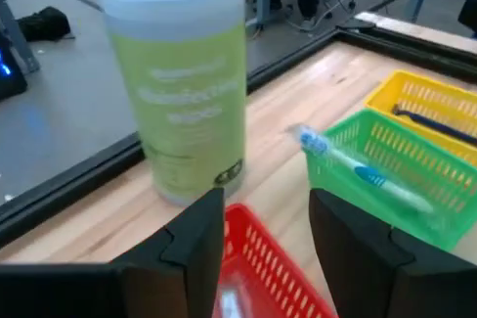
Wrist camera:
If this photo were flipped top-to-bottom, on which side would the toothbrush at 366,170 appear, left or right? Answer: right
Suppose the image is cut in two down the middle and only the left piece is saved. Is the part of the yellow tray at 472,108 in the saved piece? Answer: no
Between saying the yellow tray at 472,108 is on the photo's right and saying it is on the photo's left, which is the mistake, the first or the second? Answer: the second
